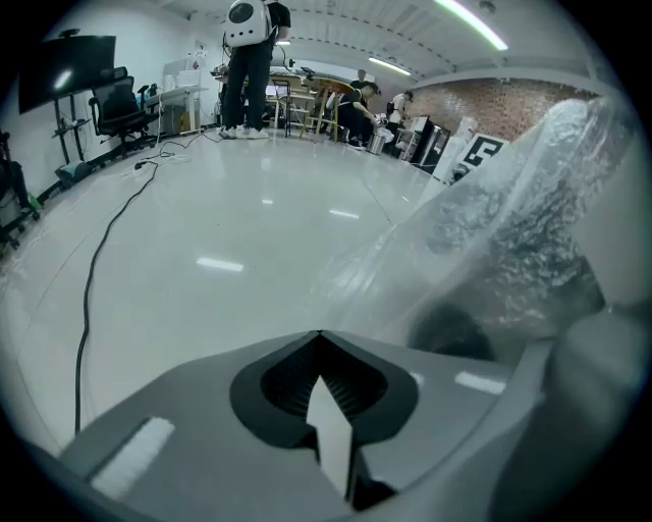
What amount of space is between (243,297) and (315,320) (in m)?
0.09

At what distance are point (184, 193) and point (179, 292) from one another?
1.112 ft

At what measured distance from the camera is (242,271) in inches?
7.99

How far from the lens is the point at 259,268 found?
21.2cm

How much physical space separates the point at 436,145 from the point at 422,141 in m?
0.41

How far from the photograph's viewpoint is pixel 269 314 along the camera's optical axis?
0.17m

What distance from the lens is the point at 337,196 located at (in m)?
0.45

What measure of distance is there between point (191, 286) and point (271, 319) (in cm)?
12.1

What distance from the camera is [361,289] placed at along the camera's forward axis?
0.22m

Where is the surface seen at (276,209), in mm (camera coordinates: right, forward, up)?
(-100, 330, 110)

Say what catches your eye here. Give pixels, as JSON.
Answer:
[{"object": "standing person", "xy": [249, 61]}]

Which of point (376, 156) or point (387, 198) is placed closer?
point (387, 198)

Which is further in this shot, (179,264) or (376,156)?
(376,156)

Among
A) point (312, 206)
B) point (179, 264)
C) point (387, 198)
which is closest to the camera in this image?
point (179, 264)

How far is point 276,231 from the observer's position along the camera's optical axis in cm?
27.6

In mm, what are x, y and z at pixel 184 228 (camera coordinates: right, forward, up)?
(-261, 235, 57)

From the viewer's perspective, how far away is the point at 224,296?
172 mm

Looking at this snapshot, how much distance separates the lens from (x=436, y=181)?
1.78 metres
